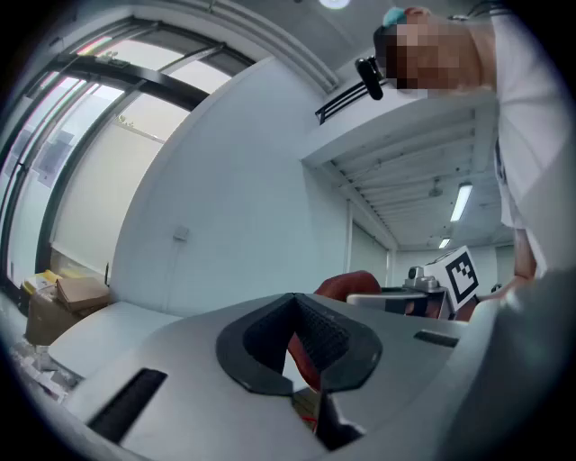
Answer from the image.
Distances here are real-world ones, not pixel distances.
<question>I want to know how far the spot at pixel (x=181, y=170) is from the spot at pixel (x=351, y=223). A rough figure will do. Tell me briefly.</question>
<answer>Looks like 2.2 m.</answer>
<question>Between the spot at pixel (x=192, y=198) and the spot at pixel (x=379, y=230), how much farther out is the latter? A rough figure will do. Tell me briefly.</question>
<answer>It's 2.3 m farther away.</answer>
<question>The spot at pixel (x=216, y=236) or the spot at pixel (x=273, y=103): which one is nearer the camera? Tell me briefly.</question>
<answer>The spot at pixel (x=216, y=236) is the nearer one.</answer>
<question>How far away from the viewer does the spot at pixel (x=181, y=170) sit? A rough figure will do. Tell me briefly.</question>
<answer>Depth: 0.7 m.</answer>
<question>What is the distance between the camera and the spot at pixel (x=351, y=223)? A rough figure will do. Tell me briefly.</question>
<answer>Roughly 2.0 m.</answer>
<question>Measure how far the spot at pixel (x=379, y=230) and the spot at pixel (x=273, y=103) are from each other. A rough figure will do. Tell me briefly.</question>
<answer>About 3.4 m.</answer>
